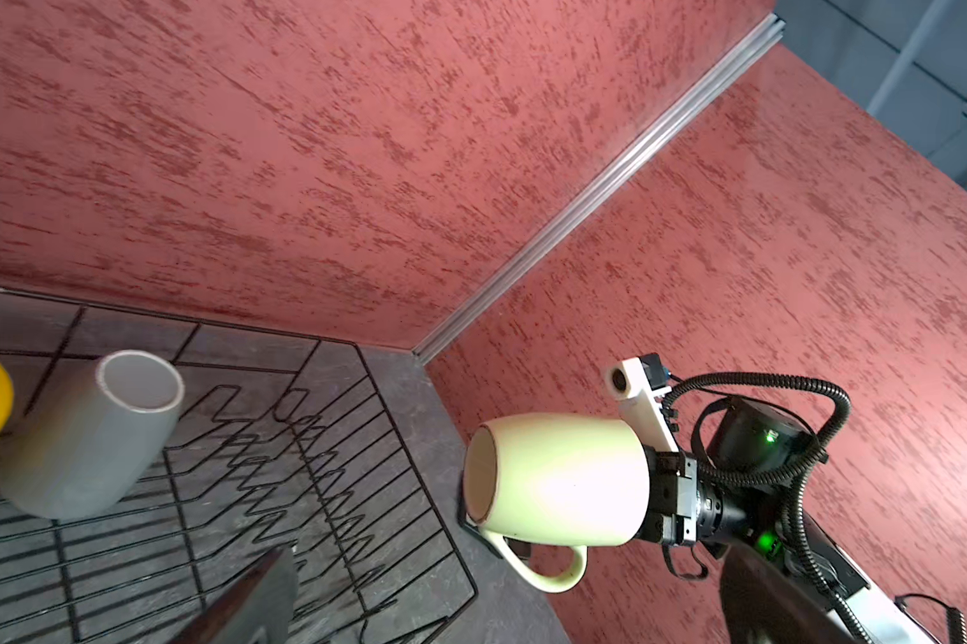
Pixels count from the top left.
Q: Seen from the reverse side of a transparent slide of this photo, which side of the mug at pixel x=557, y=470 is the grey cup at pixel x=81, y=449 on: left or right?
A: right
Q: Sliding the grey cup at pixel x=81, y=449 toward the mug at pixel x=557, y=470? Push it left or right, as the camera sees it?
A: right
